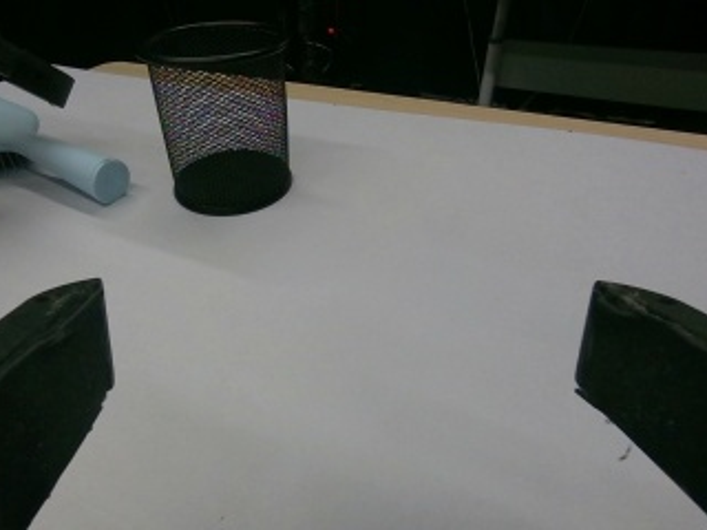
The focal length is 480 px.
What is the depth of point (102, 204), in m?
0.330
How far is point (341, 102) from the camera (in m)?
0.507
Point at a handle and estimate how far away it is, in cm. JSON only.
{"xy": [87, 171], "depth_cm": 31.6}
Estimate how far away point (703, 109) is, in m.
1.331
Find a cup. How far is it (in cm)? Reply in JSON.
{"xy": [213, 60], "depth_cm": 24.9}
